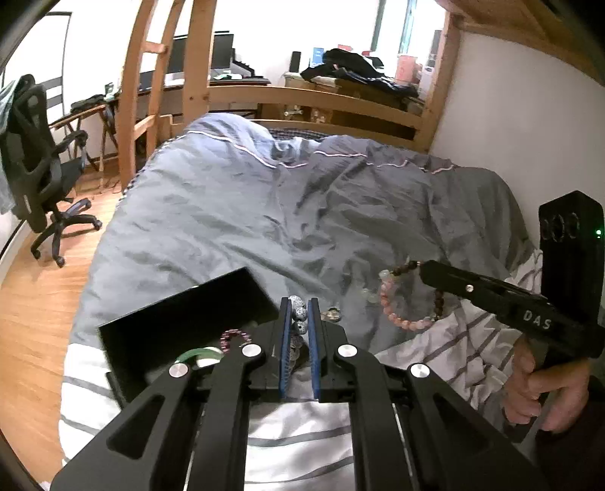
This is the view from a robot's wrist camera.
Roughly how far is the duvet at x=227, y=212 from pixel x=383, y=98 in the actual scene?
Options: 51.6 cm | 182.8 cm | 97.1 cm | 27.4 cm
-> 97.1 cm
What's the depth to pixel x=383, y=98?
Options: 87.6 cm | 24.7 cm | 57.4 cm | 37.7 cm
-> 87.6 cm
Answer this for the image: the duvet at x=227, y=212 closer to the camera than pixel x=204, y=139?
Options: No | Yes
-> Yes
Work out how far pixel x=388, y=237 is from the camera's viewpoint.
Options: 41.3 cm | 60.9 cm
-> 41.3 cm
am i right that pixel x=264, y=305 is further from camera than pixel x=307, y=272
Options: No | Yes
-> No
